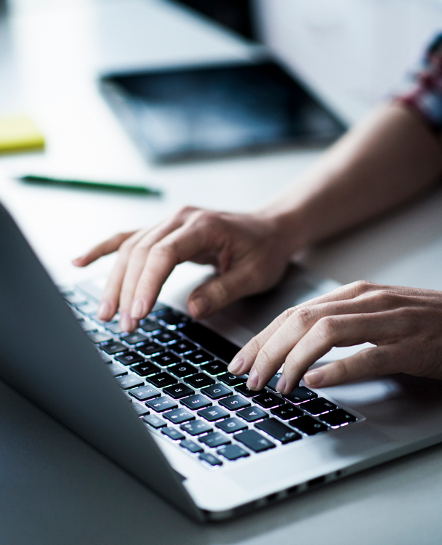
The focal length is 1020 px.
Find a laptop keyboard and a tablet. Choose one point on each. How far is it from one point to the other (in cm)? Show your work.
Laptop keyboard: at (200, 386), depth ≈ 65.4 cm
Tablet: at (218, 110), depth ≈ 113.1 cm
Difference across the image ≈ 25.4 cm
Depth difference = 113.1 − 65.4 = 47.7 cm
Straight-line distance = √(difference across the image² + depth difference²) = √(25.4² + 47.7²) = 54.0 cm
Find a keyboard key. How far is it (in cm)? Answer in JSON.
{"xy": [210, 341], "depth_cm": 71.4}
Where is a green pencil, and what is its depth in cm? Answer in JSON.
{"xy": [91, 184], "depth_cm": 97.2}
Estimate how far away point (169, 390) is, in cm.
64.9
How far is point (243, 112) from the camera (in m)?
1.128
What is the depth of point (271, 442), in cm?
60.0
